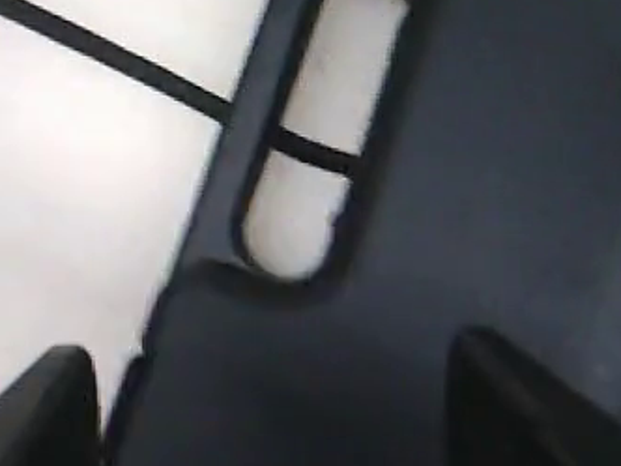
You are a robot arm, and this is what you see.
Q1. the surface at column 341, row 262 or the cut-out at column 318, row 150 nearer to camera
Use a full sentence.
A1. Comparing the surface at column 341, row 262 and the cut-out at column 318, row 150, the smaller distance from the camera belongs to the surface at column 341, row 262.

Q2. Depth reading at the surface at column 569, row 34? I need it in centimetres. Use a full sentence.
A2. The distance between the lens and the surface at column 569, row 34 is 22.9 cm.

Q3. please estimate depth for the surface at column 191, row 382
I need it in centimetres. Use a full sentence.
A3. The depth at the surface at column 191, row 382 is 22.3 cm.

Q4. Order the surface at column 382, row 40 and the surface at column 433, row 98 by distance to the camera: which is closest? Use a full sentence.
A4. Between the surface at column 382, row 40 and the surface at column 433, row 98, the one closer to the camera is the surface at column 433, row 98.

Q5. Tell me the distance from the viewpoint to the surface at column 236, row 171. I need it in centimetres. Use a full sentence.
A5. The camera sees the surface at column 236, row 171 at a depth of 24.0 cm.

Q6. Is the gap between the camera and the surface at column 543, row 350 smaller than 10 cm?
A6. no

